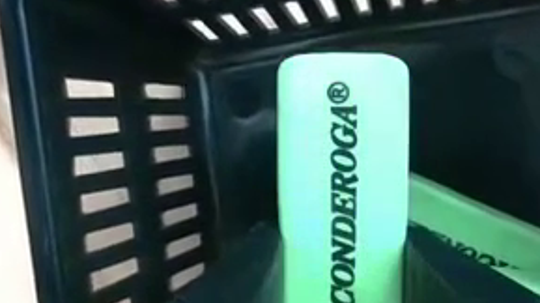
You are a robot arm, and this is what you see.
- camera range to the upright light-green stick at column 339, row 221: 9 cm.
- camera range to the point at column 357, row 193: 9 cm.
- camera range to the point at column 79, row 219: 10 cm.
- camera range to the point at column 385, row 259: 10 cm.
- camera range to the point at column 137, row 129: 12 cm.
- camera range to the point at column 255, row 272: 8 cm.
